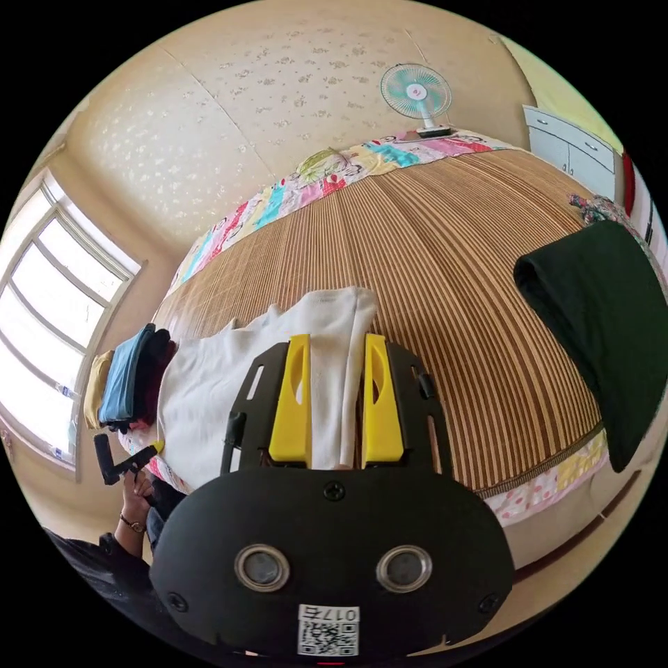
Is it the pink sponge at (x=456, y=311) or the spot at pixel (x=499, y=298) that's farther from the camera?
pink sponge not visible
camera to the spot at pixel (x=382, y=173) distance pls
I need it in mm. A rough figure will do. Number only.
577
Can you tell how far the striped mat at (x=445, y=264) is from the camera (mm)? A rough figure will do. Number only.
289
